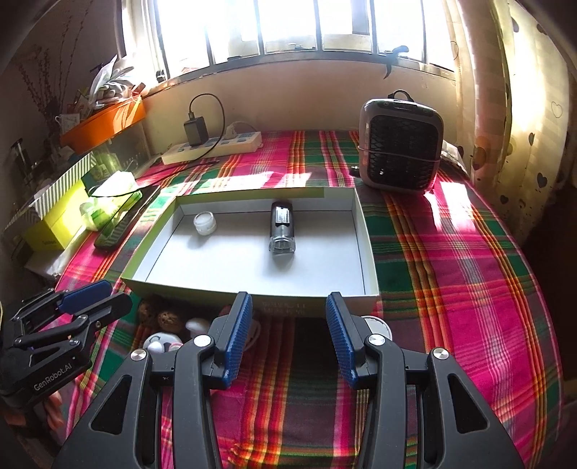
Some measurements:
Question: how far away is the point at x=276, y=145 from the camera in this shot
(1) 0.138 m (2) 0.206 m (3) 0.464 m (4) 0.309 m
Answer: (3)

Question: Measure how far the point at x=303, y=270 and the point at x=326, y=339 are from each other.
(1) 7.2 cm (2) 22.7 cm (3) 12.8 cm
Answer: (1)

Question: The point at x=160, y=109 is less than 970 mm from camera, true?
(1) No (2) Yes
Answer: (2)

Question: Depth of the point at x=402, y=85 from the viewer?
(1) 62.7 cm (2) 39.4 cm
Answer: (2)

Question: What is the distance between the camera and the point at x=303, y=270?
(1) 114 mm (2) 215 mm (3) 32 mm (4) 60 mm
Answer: (2)

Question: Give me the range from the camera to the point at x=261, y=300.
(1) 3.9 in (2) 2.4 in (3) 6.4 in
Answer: (3)

